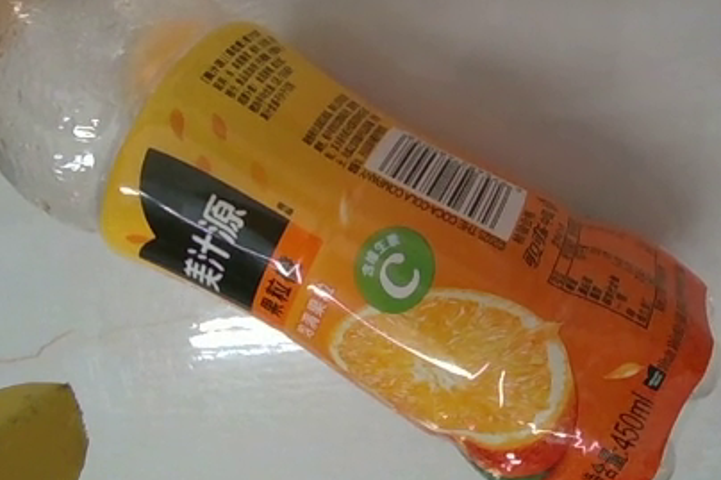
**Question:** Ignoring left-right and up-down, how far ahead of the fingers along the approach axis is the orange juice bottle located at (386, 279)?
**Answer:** 45 millimetres

